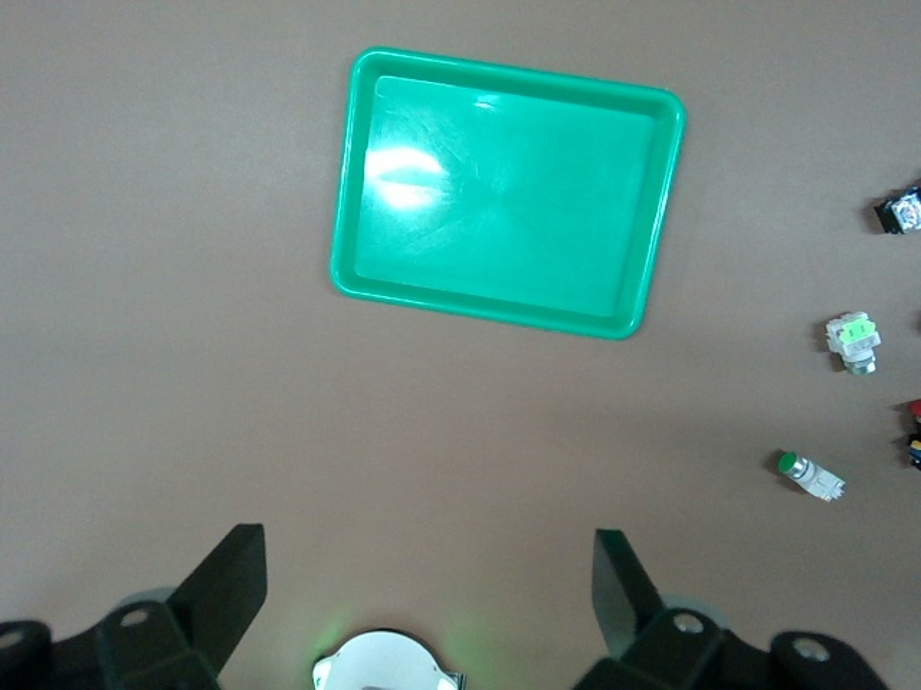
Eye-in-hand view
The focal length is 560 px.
Estimate the camera's range to the green tray. Report lengths in millimeters. Format: JSON
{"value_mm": 592}
I'd like to know the width of the green tray. Report lengths in millimeters. Format: JSON
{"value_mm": 333}
